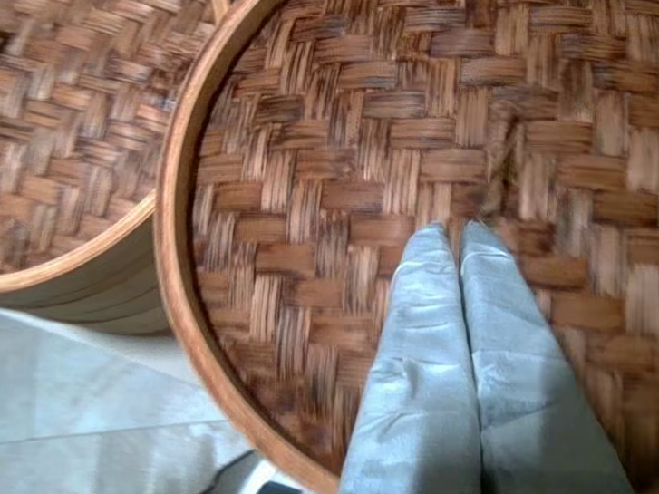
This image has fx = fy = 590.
**Question:** Give me the range from the camera to the bamboo steamer lid at (x=518, y=154).
**Answer:** 23.2 centimetres

**Question:** Work out how far the surface at (x=130, y=137) is from the bamboo steamer lid at (x=518, y=154).
**Answer:** 22.1 centimetres

**Question:** Give the depth of the surface at (x=323, y=12) relative to the camera.
**Answer:** 27.6 centimetres

